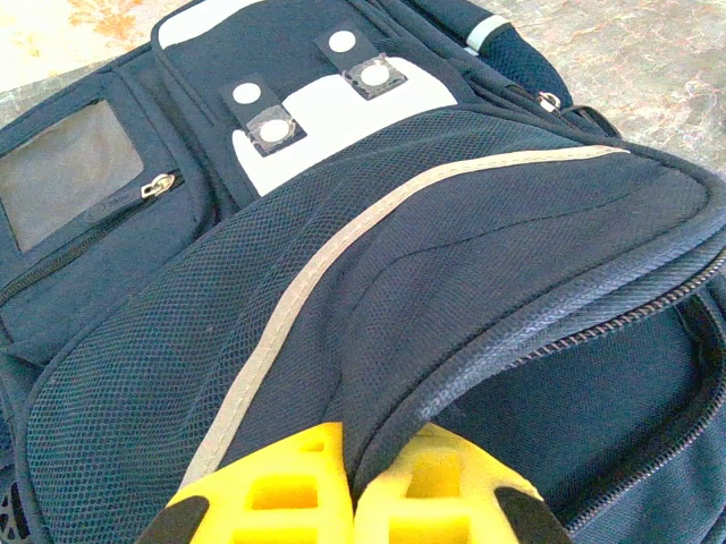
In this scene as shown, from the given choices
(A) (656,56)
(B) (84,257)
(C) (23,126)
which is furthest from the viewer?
(A) (656,56)

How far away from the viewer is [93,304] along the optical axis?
8.13 inches

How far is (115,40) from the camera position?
0.382 metres

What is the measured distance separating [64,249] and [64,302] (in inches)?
1.16

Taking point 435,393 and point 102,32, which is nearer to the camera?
point 435,393

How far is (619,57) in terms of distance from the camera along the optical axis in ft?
1.058

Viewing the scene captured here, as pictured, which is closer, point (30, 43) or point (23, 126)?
point (23, 126)

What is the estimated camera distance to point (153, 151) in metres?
0.239

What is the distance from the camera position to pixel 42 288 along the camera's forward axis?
0.213 metres

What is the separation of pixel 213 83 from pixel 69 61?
0.789 ft

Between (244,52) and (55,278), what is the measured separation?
0.511 ft

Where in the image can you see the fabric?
(454, 340)

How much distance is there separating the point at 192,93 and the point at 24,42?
0.797 feet

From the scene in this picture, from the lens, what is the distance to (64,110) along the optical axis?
264mm

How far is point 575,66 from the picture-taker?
324 millimetres

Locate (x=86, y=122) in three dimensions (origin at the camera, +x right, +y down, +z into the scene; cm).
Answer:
(-15.9, -8.8, 25.9)

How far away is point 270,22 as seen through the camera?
257 mm

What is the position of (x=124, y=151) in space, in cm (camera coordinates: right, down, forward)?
(-12.8, -6.7, 24.4)
